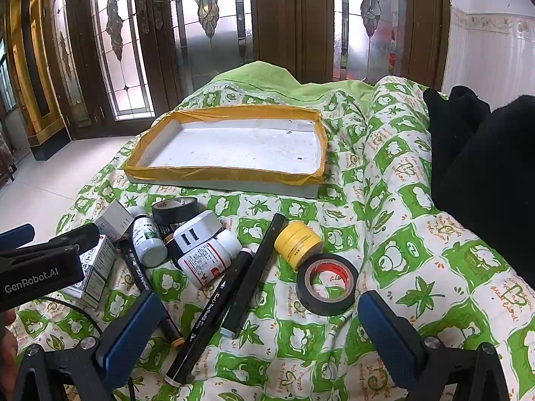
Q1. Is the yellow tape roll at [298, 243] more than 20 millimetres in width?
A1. yes

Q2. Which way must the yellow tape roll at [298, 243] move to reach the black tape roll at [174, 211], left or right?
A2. left

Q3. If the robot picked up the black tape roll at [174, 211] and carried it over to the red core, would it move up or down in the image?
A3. down

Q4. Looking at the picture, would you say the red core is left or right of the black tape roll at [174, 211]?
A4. right

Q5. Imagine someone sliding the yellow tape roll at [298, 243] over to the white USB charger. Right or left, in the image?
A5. left

